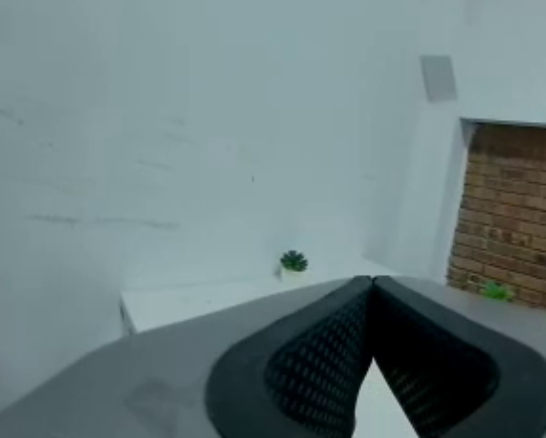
If I drew a straight line from point (520, 25) to point (508, 90), how long would it be?
1. 3.5 inches
2. 12.3 inches
3. 1.8 inches
4. 6.5 inches
2
If I drew a straight line from point (115, 111) to point (361, 142), how long would it be?
1. 27.1 inches
2. 41.0 inches
3. 11.9 inches
4. 17.9 inches
1
If I drew a straight line from point (525, 121) to point (489, 264), how long would it be?
1. 15.4 inches
2. 26.2 inches
2
What's the depth to point (361, 142)?
1. 34.3 inches
2. 55.7 inches
1
Are the camera and point (489, 264) separated by more than 20 inches?
1. No
2. Yes
2
Is point (115, 111) farther from the camera than point (525, 121)?
1. No
2. Yes
1
What's the distance from my viewpoint to point (520, 25)?
1. 59.6 inches
2. 271.0 inches
3. 127.1 inches
4. 28.0 inches
4
